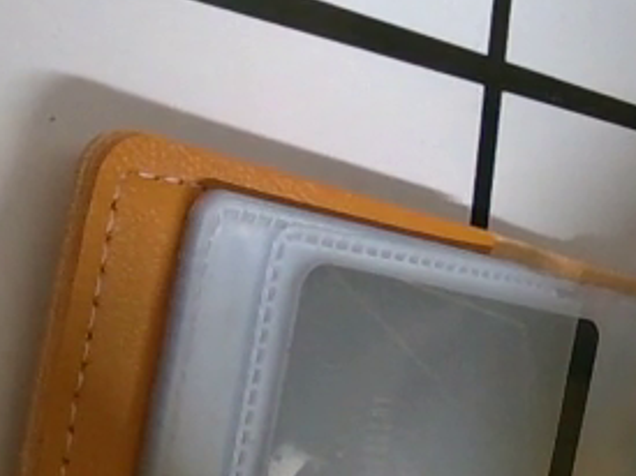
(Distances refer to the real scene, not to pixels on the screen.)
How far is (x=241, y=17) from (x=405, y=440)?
0.050 meters

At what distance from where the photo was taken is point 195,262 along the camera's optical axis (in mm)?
86

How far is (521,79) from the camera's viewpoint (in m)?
0.132

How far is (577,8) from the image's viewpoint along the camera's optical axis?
14.0cm

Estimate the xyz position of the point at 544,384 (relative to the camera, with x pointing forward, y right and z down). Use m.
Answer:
(0.122, 0.030, 0.020)

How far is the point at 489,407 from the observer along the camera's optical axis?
114mm

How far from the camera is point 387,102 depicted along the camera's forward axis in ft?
0.375

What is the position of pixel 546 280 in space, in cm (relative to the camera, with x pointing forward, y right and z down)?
(12.0, 2.9, 0.6)

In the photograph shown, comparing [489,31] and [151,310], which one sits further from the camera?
[489,31]

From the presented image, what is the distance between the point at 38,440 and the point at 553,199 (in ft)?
0.286

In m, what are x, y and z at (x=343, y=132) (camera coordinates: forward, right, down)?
(0.110, 0.003, -0.012)

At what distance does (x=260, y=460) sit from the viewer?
9.1 centimetres

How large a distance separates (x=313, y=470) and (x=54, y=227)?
0.121 feet

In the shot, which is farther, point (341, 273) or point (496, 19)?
point (496, 19)

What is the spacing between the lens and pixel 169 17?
0.093 m

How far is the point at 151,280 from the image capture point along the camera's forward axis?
0.280ft

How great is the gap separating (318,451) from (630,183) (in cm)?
8.3

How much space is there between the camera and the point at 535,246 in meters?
0.135

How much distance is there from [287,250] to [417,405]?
27mm

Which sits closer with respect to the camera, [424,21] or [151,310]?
[151,310]
